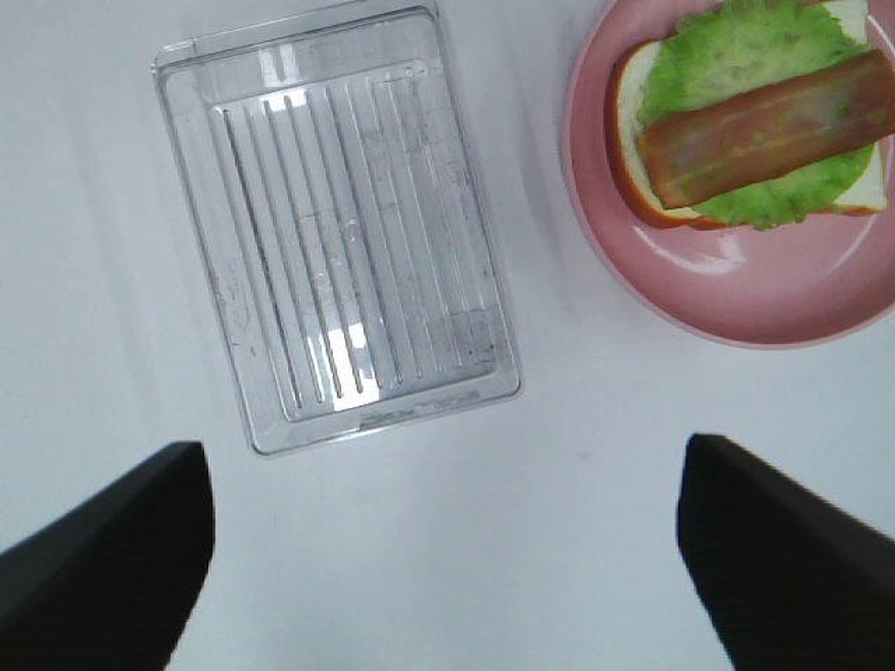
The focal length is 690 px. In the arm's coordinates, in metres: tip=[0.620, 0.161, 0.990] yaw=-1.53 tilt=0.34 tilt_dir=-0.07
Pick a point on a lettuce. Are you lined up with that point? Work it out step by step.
Lettuce: pixel (737, 48)
Spot straight below the gripper: (417, 353)
Gap right in the image ≈ 0.155 m
Gap up in the image ≈ 0.157 m
Image right, in the arm's axes = (cos(yaw), sin(yaw)) = (cos(-1.53), sin(-1.53)) = (0.041, -0.999)
Image up, in the arm's axes = (-sin(yaw), cos(yaw)) = (0.999, 0.041)
Move = gap right * image right + gap up * image up = 0.155 * (0.041, -0.999) + 0.157 * (0.999, 0.041) = (0.163, -0.148) m
Goal = tip + move = (0.620, 0.161) + (0.163, -0.148) = (0.783, 0.013) m
Length of the move = sqrt(0.163^2 + (-0.148)^2) = 0.220 m
Lined up (within 0.02 m)? 0.220 >= 0.02, so no
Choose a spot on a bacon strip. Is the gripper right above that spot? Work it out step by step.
Bacon strip: pixel (775, 129)
Spot straight below the gripper: (417, 353)
Gap right in the image ≈ 0.172 m
Gap up in the image ≈ 0.115 m
Image right, in the arm's axes = (cos(yaw), sin(yaw)) = (cos(-1.53), sin(-1.53)) = (0.041, -0.999)
Image up, in the arm's axes = (-sin(yaw), cos(yaw)) = (0.999, 0.041)
Move = gap right * image right + gap up * image up = 0.172 * (0.041, -0.999) + 0.115 * (0.999, 0.041) = (0.122, -0.167) m
Goal = tip + move = (0.620, 0.161) + (0.122, -0.167) = (0.742, -0.006) m
Length of the move = sqrt(0.122^2 + (-0.167)^2) = 0.207 m
Lined up (within 0.02 m)? 0.207 >= 0.02, so no
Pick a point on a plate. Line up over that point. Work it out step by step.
Plate: pixel (793, 285)
Spot straight below the gripper: (417, 353)
Gap right in the image ≈ 0.200 m
Gap up in the image ≈ 0.040 m
Image right, in the arm's axes = (cos(yaw), sin(yaw)) = (cos(-1.53), sin(-1.53)) = (0.041, -0.999)
Image up, in the arm's axes = (-sin(yaw), cos(yaw)) = (0.999, 0.041)
Move = gap right * image right + gap up * image up = 0.200 * (0.041, -0.999) + 0.040 * (0.999, 0.041) = (0.048, -0.198) m
Goal = tip + move = (0.620, 0.161) + (0.048, -0.198) = (0.668, -0.037) m
Length of the move = sqrt(0.048^2 + (-0.198)^2) = 0.204 m
Lined up already (within 0.02 m)? 0.204 >= 0.02, so no
